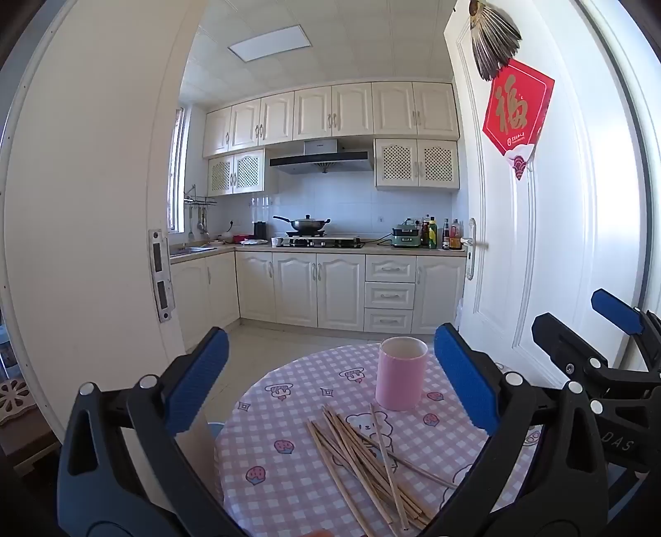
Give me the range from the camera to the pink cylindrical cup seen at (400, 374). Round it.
0.35 m.

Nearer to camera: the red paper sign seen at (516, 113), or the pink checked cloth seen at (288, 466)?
The pink checked cloth.

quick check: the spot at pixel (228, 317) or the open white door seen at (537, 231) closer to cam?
The open white door seen at (537, 231).

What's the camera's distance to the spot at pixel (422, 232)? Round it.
2.17 m.

